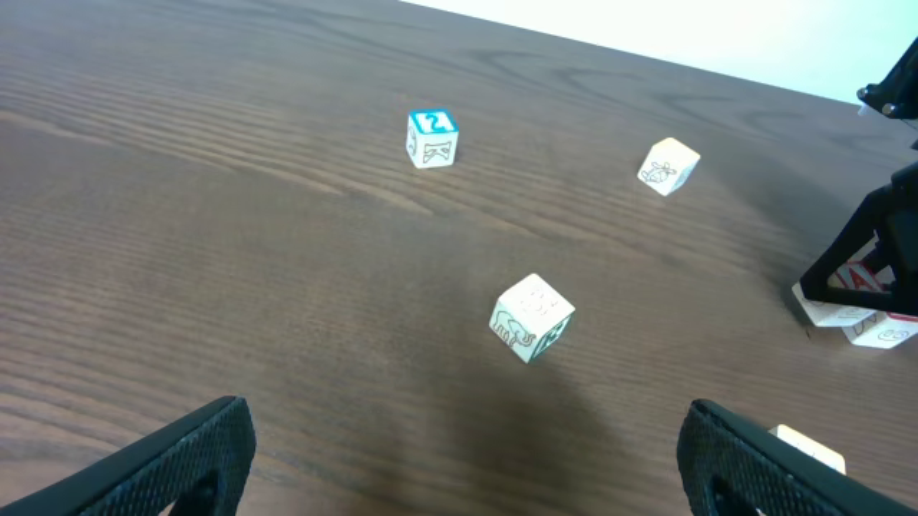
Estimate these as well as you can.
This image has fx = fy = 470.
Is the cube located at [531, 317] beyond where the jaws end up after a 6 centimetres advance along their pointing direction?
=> Yes.
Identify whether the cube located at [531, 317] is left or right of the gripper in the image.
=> Right.
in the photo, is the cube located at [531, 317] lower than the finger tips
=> No.
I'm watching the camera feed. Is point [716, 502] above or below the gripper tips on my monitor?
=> Below.
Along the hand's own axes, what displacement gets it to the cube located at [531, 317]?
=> 3.5 centimetres right, 5.7 centimetres down, 12.7 centimetres forward.
